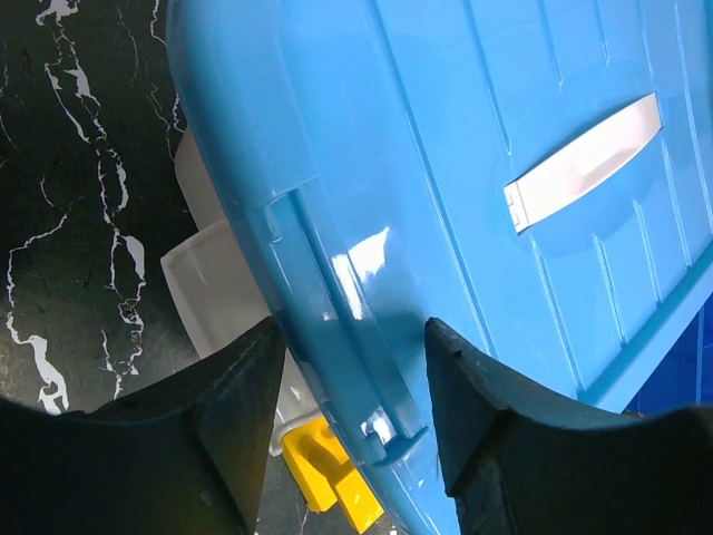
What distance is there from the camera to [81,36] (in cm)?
24.2

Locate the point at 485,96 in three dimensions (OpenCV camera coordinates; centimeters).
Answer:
(4.7, -6.5, 16.0)

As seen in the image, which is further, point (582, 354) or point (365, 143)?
point (582, 354)

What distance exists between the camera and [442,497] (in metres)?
0.150

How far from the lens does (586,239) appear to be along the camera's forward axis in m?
0.197

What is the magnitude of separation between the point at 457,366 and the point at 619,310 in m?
0.153

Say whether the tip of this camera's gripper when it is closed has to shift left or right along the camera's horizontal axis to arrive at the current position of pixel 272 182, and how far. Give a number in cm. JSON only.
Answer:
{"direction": "left", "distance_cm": 2.0}

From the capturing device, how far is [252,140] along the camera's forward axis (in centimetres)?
11.1

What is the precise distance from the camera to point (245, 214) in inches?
4.52

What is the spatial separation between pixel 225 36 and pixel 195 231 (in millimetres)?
188

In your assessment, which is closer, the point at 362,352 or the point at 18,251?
the point at 362,352

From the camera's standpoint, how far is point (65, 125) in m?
0.240

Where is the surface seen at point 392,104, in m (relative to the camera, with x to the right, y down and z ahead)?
(0.011, -0.054, 0.139)

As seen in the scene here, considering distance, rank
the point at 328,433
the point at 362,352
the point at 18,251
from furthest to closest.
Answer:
the point at 328,433
the point at 18,251
the point at 362,352

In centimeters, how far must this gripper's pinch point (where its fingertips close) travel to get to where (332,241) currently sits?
3.7

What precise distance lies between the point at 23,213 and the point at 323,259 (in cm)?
20.3

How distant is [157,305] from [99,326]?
0.033 metres

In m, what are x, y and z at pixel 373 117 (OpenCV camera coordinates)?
(0.005, -0.048, 0.135)

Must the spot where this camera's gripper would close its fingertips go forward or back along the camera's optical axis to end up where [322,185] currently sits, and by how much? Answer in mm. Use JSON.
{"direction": "back", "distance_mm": 25}

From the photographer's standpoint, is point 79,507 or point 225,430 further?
point 225,430

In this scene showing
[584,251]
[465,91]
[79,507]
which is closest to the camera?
[79,507]

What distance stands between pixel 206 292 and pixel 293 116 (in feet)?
0.211

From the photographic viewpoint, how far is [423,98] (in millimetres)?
146

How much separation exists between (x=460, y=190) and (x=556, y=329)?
80 mm

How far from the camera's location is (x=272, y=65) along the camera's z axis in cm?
11.4

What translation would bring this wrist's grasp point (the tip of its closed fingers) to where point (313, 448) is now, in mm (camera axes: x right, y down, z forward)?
(-29, 103, 149)

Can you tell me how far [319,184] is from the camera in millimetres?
123
